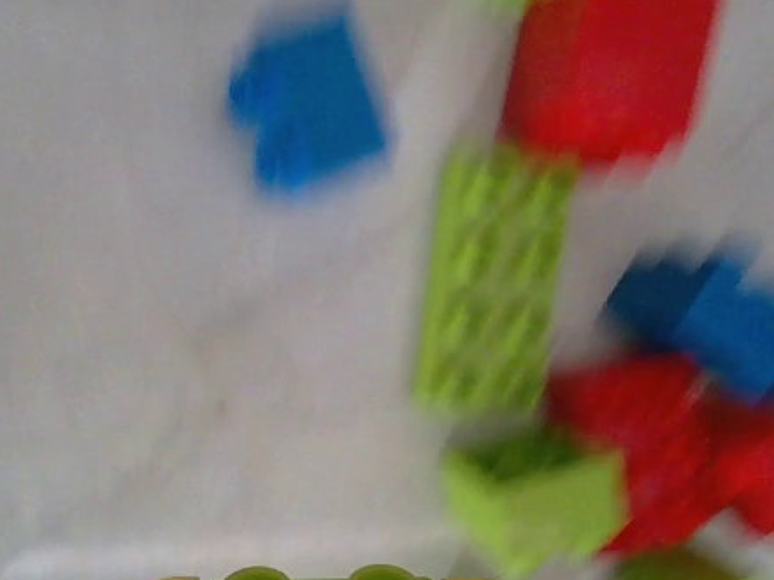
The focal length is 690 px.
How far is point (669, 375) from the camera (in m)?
0.169
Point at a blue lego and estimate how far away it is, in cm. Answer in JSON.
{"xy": [301, 88], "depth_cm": 13.0}
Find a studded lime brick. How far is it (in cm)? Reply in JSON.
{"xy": [504, 203], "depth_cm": 16.3}
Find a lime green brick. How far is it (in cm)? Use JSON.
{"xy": [534, 498], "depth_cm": 15.4}
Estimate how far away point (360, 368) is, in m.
0.174
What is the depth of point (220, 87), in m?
0.157
